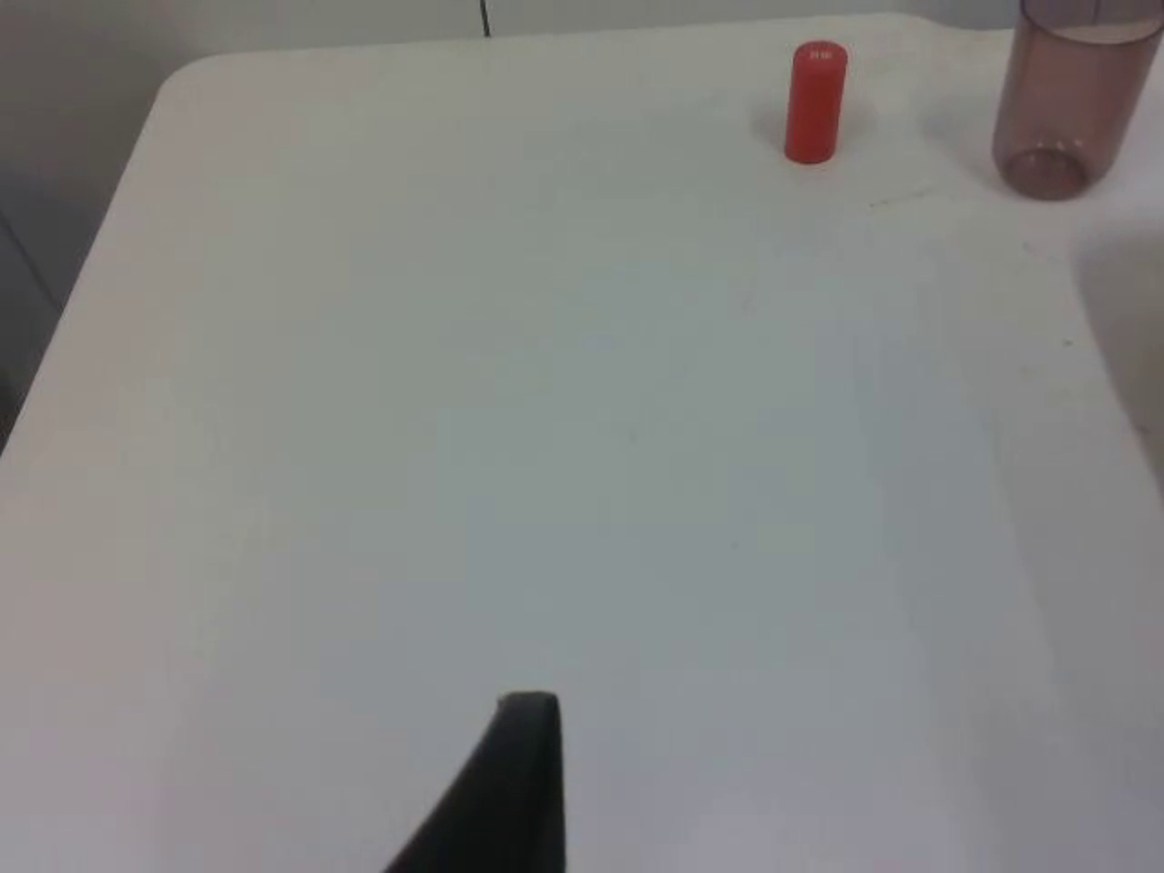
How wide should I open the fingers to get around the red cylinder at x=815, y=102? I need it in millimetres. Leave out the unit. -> 27
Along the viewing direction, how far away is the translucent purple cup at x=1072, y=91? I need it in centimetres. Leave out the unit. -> 54.8
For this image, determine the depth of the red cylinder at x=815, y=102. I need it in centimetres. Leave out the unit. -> 61.1
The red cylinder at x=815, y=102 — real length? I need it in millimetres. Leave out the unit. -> 68
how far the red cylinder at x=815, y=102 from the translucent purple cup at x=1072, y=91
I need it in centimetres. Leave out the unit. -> 12.9
